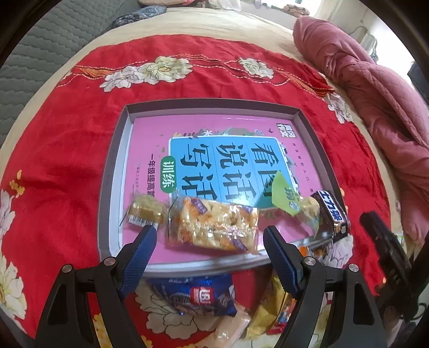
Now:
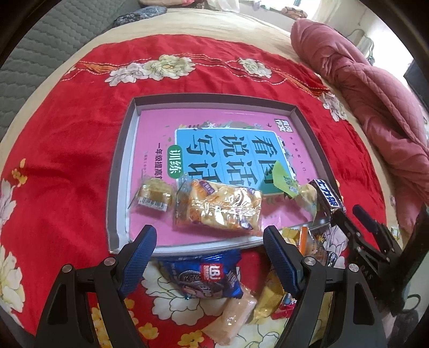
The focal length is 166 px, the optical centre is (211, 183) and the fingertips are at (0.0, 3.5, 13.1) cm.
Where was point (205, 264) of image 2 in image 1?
[196, 287]
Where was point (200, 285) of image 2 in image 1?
[192, 306]
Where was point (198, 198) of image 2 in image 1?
[190, 218]
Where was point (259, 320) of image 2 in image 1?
[252, 337]
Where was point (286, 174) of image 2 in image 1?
[288, 186]
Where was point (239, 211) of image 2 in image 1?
[233, 231]
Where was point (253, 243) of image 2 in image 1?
[247, 264]
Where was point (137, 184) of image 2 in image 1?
[129, 200]
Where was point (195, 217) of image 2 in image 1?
[187, 238]
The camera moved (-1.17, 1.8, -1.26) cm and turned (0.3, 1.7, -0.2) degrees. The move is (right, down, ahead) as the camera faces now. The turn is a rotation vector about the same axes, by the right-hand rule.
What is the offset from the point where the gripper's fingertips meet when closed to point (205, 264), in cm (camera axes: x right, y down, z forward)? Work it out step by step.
In image 1: (196, 287)
Lens distortion: too large to triangulate
Estimated depth ≈ 12.7 cm
Right of the camera ≈ -0.4 cm
Down from the camera ≈ 6.8 cm
From the fingertips = (right, down, depth) - fingertips = (-0.4, 6.8, 12.7) - (0.0, 3.5, 13.1) = (-0.4, 3.3, -0.4) cm
Would closing now pinch that exact spot? no
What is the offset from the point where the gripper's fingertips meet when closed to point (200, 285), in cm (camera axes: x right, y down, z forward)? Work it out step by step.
In image 1: (192, 306)
Lens distortion: too large to triangulate
Estimated depth ≈ 12.7 cm
Right of the camera ≈ -0.9 cm
Down from the camera ≈ 9.1 cm
From the fingertips = (right, down, depth) - fingertips = (-0.9, 9.1, 12.7) - (0.0, 3.5, 13.1) = (-0.9, 5.6, -0.4) cm
Would closing now pinch that exact spot? no
